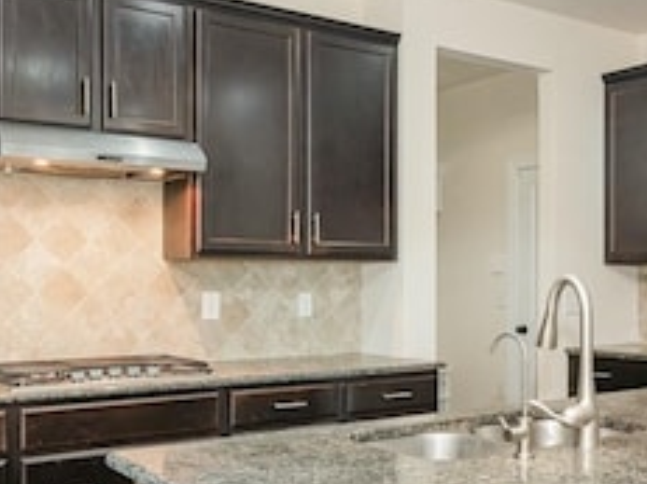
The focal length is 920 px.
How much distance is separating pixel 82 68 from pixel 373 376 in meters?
1.69

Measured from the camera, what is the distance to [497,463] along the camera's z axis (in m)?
1.84

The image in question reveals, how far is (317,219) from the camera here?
4.15m

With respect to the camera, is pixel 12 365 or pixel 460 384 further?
pixel 460 384

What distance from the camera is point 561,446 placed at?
2085 mm

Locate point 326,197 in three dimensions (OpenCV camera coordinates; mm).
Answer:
(22, -196, 4181)

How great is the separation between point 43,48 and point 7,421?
1.35m

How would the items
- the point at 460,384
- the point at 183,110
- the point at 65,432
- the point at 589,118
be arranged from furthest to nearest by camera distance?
the point at 460,384, the point at 589,118, the point at 183,110, the point at 65,432

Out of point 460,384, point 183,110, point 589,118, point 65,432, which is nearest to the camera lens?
point 65,432

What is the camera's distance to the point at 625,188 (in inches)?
198

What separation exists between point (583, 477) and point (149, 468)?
2.76 ft

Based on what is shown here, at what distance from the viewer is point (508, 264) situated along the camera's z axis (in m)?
6.38

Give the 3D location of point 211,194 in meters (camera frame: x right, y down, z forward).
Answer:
(-0.45, -0.19, 3.88)

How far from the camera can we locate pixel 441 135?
23.4 ft

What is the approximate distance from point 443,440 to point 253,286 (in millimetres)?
2254

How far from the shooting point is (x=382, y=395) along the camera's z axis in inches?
156

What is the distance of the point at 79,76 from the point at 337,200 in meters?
1.24

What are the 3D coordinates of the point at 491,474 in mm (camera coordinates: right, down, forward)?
(325, 447, 1732)

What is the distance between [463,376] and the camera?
6652 millimetres

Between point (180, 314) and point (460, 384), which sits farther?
point (460, 384)

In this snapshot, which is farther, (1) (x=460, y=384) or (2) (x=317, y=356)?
(1) (x=460, y=384)

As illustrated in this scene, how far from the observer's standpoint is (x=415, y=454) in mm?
2169

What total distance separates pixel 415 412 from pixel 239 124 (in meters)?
1.48
